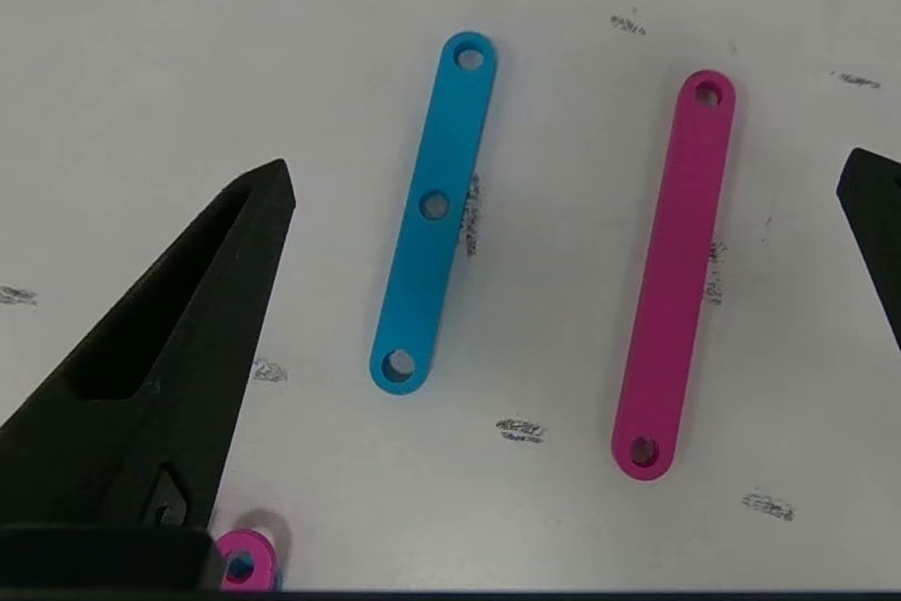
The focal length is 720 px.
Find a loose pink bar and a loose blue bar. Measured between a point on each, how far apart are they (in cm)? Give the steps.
Loose pink bar: at (677, 274), depth ≈ 22.0 cm
Loose blue bar: at (434, 210), depth ≈ 23.0 cm
Gap across the image ≈ 7.8 cm
Depth gap = 23.0 - 22.0 = 1.0 cm
Straight-line distance = √(gap across the image² + depth gap²) = √(7.8² + 1.0²) = 7.9 cm
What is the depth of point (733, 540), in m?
0.212
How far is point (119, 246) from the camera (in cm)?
23.4
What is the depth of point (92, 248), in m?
0.234
